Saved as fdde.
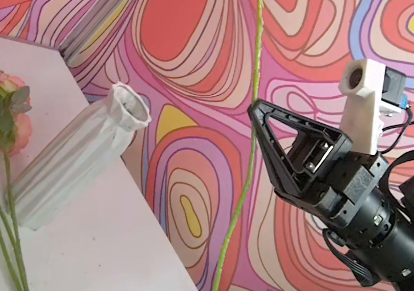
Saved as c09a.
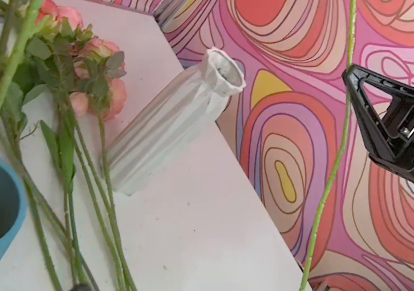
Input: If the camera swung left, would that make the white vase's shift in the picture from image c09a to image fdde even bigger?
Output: no
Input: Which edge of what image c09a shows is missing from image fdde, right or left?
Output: left
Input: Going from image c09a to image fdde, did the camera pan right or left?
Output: right
